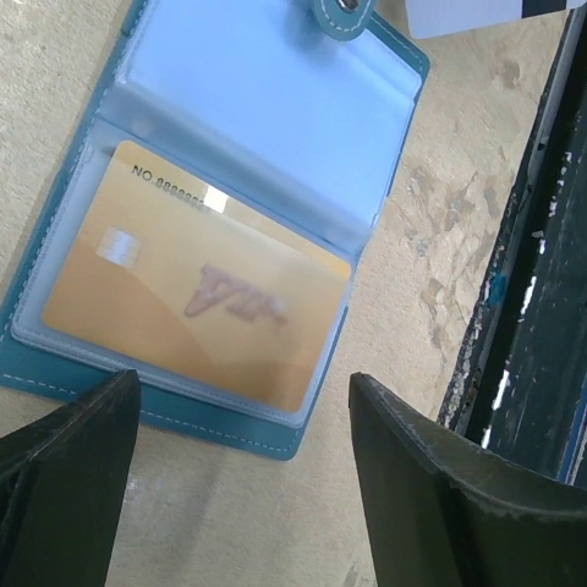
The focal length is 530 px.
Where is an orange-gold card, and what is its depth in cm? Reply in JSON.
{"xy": [195, 287], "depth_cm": 15.2}
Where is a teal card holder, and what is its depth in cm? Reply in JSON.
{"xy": [263, 91], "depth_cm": 16.0}
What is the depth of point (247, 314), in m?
0.162
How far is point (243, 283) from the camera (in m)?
0.160
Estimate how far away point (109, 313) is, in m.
0.140
